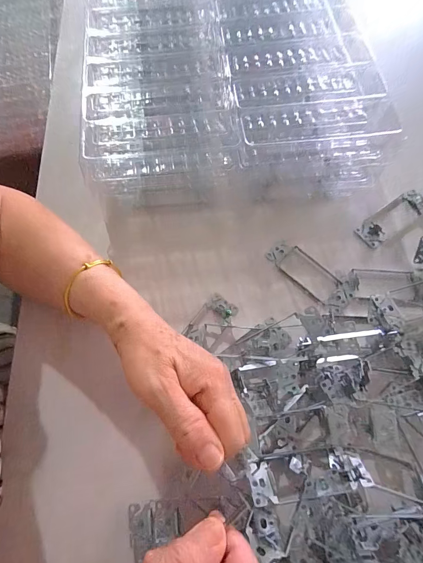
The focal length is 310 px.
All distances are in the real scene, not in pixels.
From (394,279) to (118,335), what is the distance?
1.056ft

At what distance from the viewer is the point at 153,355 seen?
0.225 meters

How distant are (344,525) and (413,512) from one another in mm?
58

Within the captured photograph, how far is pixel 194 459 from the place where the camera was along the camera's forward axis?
200 millimetres

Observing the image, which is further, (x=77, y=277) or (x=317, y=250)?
(x=317, y=250)

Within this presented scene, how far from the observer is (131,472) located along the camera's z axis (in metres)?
0.287

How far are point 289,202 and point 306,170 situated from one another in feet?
0.140

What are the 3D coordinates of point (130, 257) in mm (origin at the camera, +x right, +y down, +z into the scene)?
(-104, -29, 379)

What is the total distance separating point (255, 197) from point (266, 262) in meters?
0.088

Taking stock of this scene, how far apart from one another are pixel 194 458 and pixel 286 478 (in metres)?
0.153

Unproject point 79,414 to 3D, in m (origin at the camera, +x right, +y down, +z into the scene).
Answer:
(-0.141, 0.141, 0.309)

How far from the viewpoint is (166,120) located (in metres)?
0.368

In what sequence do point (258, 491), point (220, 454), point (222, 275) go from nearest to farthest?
point (220, 454), point (258, 491), point (222, 275)

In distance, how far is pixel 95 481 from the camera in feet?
0.929

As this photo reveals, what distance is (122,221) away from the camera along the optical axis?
15.73 inches

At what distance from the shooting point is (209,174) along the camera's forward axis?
0.378 metres

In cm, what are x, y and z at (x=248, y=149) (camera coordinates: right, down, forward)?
(3.8, -15.1, 36.8)

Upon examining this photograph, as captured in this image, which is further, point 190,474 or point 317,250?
point 317,250

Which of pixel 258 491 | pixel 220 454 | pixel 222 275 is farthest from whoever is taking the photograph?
pixel 222 275

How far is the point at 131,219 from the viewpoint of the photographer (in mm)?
401

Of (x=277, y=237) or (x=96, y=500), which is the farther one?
(x=277, y=237)

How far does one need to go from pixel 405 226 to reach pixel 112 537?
1.529 ft

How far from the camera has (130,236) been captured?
391mm
